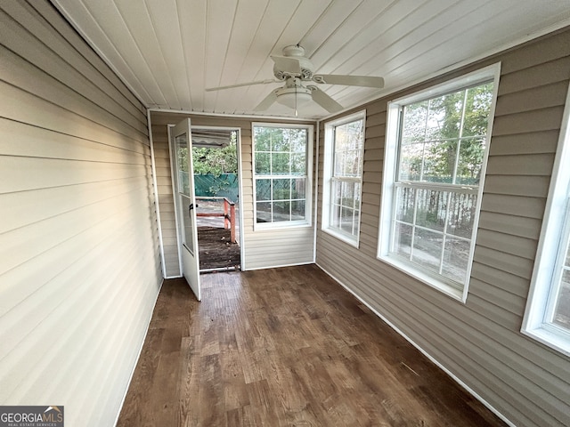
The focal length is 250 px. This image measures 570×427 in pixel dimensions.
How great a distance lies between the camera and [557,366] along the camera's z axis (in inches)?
52.2

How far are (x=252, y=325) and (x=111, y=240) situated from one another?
1503 mm

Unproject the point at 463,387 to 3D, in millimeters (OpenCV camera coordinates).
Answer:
(1263, 1232, 1800)

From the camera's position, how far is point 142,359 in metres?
2.07

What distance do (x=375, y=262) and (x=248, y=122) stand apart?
97.1 inches

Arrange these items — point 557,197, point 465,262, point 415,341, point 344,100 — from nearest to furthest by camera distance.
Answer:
point 557,197, point 465,262, point 415,341, point 344,100

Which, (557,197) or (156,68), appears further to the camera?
(156,68)

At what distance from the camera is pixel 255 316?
269 cm

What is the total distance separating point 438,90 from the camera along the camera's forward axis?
197 cm

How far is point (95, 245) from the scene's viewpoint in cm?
144

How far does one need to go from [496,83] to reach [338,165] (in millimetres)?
2048

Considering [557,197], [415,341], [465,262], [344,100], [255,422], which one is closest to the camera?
[557,197]

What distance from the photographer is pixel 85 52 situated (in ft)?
4.78

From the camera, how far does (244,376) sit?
190 cm

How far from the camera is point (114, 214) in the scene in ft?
5.88

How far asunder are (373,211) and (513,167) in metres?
1.30

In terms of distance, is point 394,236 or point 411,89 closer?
point 411,89

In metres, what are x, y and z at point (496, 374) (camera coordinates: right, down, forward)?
(1.33, 1.01, 1.61)

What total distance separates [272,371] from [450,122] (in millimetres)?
2329

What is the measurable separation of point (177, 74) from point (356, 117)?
1.94 metres

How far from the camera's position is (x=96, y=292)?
4.61ft

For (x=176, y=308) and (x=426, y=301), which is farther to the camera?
(x=176, y=308)

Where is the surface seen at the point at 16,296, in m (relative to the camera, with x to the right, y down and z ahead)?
(-0.85, 0.26, 0.80)
